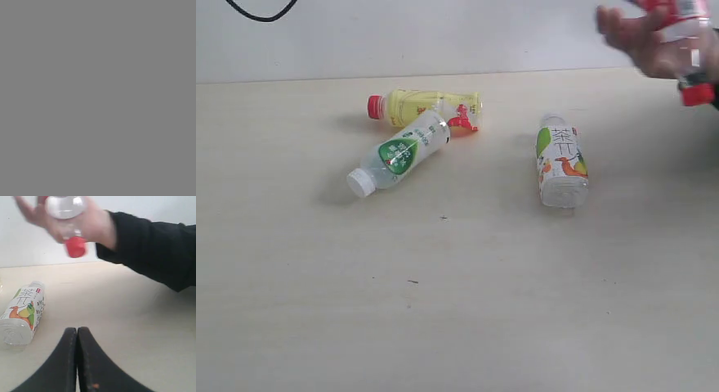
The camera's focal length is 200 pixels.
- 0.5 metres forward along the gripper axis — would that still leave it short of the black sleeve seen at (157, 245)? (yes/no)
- no
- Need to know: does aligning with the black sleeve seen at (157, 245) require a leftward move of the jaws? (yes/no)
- no
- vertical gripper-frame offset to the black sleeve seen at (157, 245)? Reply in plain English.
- Should be 0.019 metres up.
